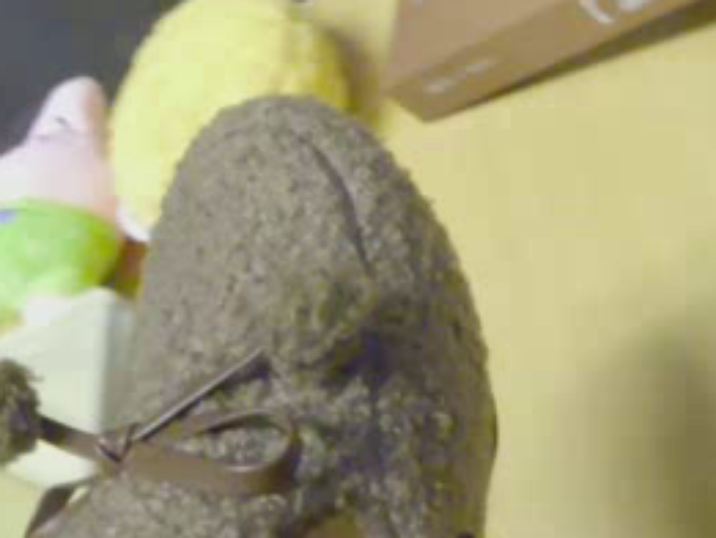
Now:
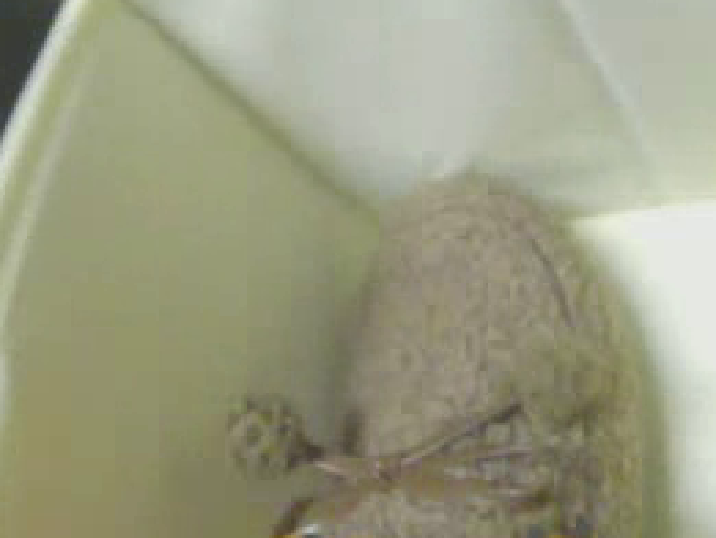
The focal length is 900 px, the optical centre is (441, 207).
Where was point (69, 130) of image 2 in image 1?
out of view
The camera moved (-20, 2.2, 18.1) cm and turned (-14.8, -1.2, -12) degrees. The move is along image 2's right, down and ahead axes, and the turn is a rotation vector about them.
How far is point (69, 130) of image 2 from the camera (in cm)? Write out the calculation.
Match in image 1: out of view, so can't triangulate
Depth by eye ≈ 19.1 cm
